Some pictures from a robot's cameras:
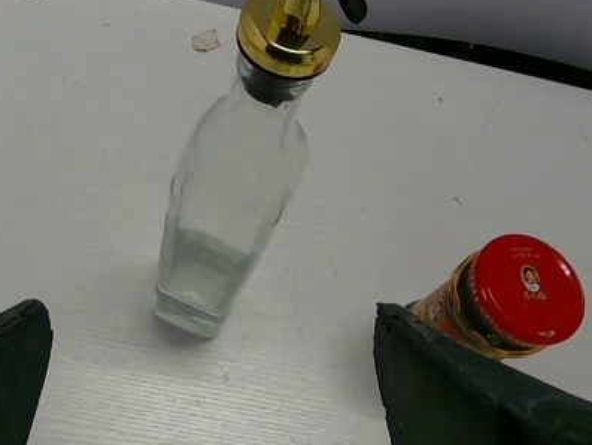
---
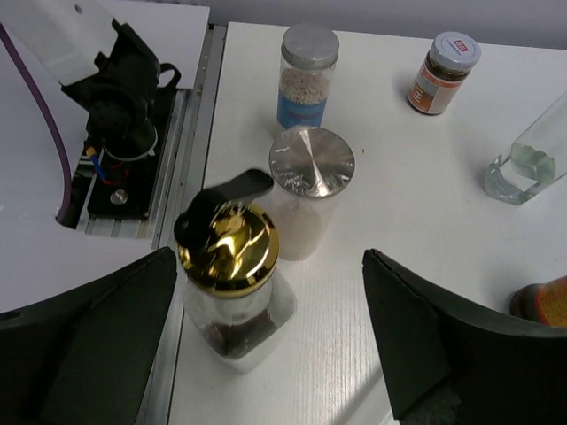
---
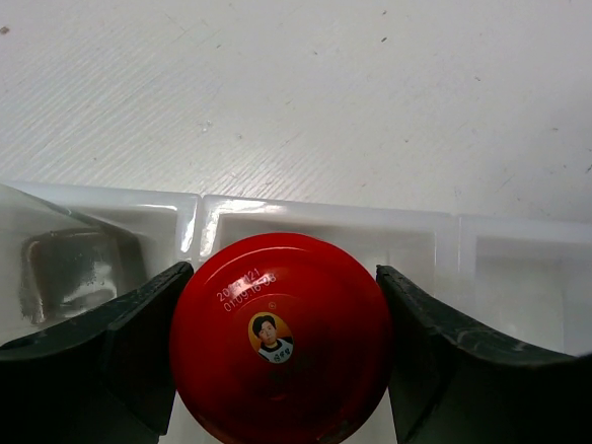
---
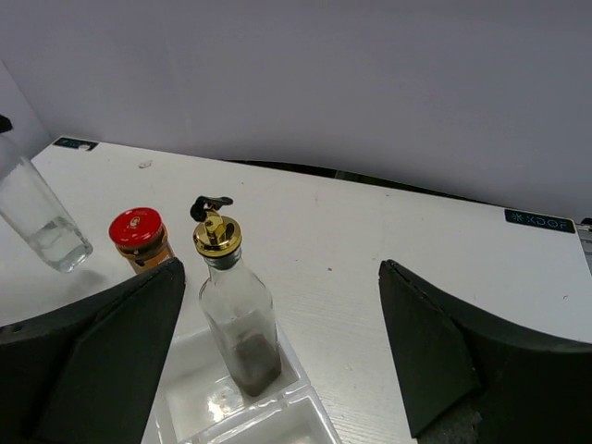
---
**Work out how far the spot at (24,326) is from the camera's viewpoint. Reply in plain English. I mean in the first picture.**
The camera depth at the spot at (24,326) is 124 millimeters.

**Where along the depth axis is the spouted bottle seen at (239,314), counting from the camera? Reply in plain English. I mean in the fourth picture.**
From the lens, the spouted bottle seen at (239,314) is about 315 millimeters away.

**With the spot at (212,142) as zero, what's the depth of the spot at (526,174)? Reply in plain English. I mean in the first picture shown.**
The difference in camera distance, the spot at (526,174) minus the spot at (212,142), is 319 millimeters.

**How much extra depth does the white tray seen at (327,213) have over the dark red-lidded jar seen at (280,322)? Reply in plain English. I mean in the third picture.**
Subtracting the depth of the dark red-lidded jar seen at (280,322) from that of the white tray seen at (327,213) gives 85 millimeters.

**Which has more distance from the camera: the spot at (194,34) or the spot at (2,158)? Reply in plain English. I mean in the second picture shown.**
Looking at the spot at (2,158) and the spot at (194,34), the one further back is the spot at (194,34).

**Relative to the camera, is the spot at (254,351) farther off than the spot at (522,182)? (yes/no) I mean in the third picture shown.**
no

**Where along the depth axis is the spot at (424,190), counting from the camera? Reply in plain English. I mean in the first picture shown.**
The spot at (424,190) has a depth from the camera of 524 millimeters.

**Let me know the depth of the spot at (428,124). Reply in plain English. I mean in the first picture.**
The spot at (428,124) sits 561 millimeters from the camera.

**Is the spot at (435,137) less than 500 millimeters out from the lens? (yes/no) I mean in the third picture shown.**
yes

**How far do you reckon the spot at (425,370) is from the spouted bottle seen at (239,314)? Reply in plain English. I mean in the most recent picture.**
The straight-line distance between the spot at (425,370) and the spouted bottle seen at (239,314) is 237 millimeters.

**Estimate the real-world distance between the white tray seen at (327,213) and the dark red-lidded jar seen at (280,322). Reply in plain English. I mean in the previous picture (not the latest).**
The distance of the white tray seen at (327,213) from the dark red-lidded jar seen at (280,322) is about 92 millimeters.

